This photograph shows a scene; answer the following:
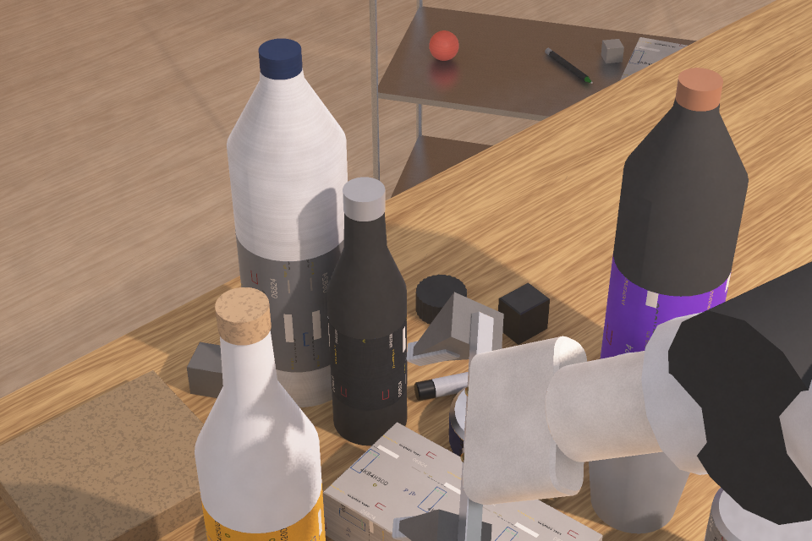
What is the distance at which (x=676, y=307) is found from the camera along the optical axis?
99.0 centimetres

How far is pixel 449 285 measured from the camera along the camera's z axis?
119.9 cm

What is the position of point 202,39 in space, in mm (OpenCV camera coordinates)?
(-504, -573, 3359)

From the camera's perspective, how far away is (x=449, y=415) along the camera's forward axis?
1.065 metres

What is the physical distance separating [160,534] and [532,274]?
427 millimetres

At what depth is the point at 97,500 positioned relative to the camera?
1.003 m

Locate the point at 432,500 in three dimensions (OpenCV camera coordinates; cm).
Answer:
(1.9, 16.5, 97.2)

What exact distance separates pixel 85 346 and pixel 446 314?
6.251ft

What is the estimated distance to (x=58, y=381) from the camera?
3.733 feet

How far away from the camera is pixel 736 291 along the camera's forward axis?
1225mm

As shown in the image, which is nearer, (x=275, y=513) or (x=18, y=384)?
(x=275, y=513)

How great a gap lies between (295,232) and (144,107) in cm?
221.3

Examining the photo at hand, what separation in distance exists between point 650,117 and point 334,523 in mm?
651

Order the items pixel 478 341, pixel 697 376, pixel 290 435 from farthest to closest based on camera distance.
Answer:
pixel 290 435 → pixel 478 341 → pixel 697 376

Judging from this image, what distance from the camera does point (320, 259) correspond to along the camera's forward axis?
3.354 feet

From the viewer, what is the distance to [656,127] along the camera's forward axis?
94.8cm

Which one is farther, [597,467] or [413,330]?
[413,330]
